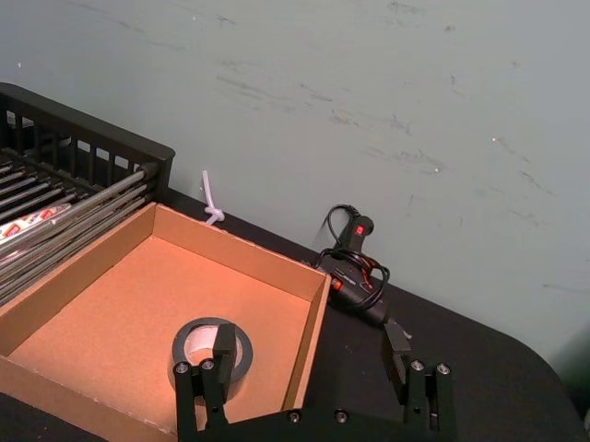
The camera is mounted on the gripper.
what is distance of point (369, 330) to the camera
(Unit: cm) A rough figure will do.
Approximately 38 centimeters
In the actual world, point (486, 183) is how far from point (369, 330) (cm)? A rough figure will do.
Approximately 20 centimeters
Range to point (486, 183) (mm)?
Approximately 390 millimeters
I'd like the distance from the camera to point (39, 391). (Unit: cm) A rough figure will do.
Approximately 21 centimeters
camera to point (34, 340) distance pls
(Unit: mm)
Approximately 256 millimeters
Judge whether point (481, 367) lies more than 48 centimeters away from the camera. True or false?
False
